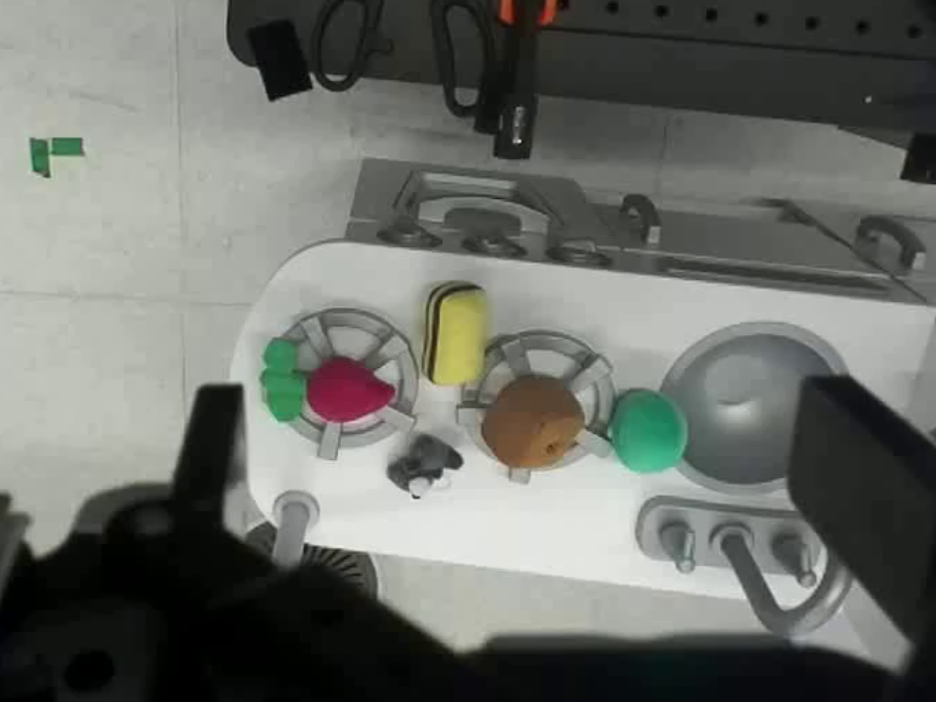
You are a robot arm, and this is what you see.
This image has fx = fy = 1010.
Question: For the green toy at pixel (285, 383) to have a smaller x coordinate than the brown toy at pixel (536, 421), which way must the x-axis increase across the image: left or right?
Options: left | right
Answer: right

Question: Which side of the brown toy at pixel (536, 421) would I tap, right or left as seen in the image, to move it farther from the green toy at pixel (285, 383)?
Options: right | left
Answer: left

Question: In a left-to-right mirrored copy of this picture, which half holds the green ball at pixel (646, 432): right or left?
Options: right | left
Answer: left

